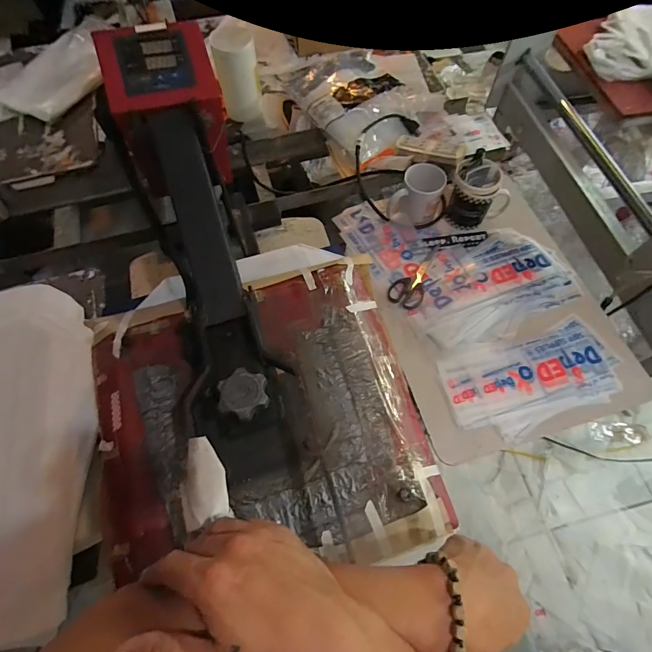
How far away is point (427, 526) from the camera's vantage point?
16.78 inches

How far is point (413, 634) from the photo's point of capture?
0.862 feet

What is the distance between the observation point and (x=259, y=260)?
57.6 centimetres

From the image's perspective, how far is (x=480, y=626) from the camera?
263 mm

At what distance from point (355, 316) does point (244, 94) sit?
639 mm

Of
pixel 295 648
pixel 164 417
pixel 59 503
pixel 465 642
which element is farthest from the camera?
pixel 59 503

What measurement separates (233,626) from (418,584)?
0.136 m

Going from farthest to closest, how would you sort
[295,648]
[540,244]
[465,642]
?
1. [540,244]
2. [465,642]
3. [295,648]

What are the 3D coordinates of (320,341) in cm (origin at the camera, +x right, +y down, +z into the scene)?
(-0.7, 2.0, 49.7)

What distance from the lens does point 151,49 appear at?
0.457 m

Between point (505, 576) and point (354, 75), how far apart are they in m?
1.044

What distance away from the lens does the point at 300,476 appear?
17.10 inches

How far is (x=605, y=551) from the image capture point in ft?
3.794

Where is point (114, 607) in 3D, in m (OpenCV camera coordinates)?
(-0.147, 0.196, 0.264)

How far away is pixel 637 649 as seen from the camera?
1047mm

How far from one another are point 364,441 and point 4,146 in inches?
42.08

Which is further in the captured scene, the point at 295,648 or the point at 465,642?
the point at 465,642

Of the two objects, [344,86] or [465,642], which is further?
[344,86]

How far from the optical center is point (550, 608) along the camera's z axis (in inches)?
43.24

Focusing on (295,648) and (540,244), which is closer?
(295,648)

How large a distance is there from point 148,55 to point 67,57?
0.762m

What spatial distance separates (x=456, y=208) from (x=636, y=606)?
1266mm

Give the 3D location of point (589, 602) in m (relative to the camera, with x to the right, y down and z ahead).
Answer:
(0.767, 0.803, 1.100)
